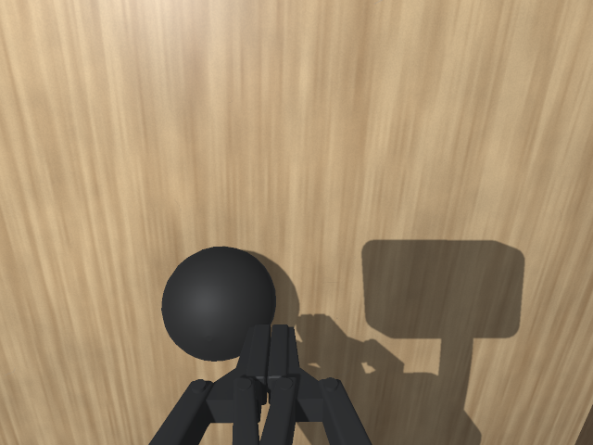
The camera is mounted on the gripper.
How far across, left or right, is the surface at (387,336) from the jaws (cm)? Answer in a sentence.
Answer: Laterally, the surface at (387,336) lies away from the gripper tips by 7.1 cm to the right.
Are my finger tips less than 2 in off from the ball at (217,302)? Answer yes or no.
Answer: yes
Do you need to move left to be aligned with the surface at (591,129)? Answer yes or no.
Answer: no
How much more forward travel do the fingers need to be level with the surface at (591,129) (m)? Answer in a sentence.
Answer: The forward offset of the surface at (591,129) from the gripper's fingertips along the gripper's axis is 0.061 m.
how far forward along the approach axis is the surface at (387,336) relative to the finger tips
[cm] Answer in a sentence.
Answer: The remaining forward travel before the fingers are even with the surface at (387,336) is 5.8 cm.
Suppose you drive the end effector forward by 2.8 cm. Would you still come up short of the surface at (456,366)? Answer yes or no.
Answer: yes
